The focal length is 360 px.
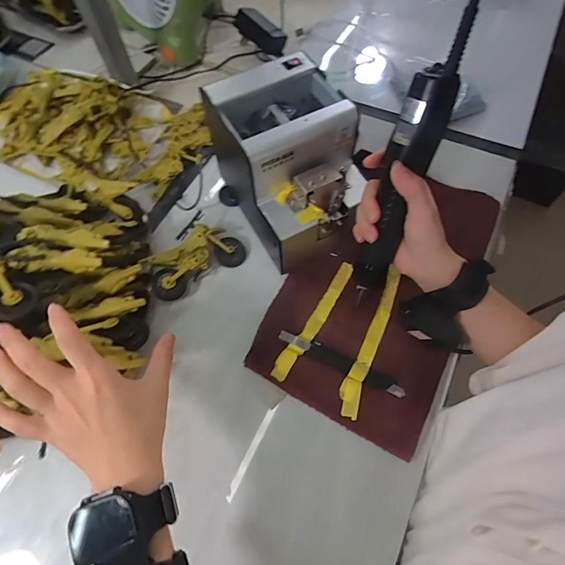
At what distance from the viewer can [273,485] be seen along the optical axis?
356mm

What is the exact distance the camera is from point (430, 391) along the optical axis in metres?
0.375

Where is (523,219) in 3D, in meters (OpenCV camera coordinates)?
(0.924, -0.240, 1.394)

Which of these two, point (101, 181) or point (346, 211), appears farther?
point (101, 181)

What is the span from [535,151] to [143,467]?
4.809 ft

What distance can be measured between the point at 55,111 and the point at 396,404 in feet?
2.056

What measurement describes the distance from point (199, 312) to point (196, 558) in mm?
236

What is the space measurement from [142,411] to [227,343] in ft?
0.495

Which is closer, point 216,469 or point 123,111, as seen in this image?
point 216,469

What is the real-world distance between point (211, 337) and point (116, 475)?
0.187 meters

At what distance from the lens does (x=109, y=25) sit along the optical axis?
19.80 inches

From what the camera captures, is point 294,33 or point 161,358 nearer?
point 161,358

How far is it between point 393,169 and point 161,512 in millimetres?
306

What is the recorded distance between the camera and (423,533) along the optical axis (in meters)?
0.294

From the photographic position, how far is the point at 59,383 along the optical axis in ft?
0.877

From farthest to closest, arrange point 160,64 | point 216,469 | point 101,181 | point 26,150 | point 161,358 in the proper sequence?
1. point 160,64
2. point 26,150
3. point 101,181
4. point 216,469
5. point 161,358

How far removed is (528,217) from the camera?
1387mm

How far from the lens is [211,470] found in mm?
359

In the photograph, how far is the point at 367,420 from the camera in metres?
0.361

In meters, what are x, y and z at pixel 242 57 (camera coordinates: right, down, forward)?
(-0.071, -0.392, 0.634)

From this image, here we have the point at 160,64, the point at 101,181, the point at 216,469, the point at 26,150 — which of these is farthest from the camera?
the point at 160,64

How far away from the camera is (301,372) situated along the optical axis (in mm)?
383

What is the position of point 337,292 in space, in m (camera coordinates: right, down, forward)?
(0.064, 0.012, 0.426)
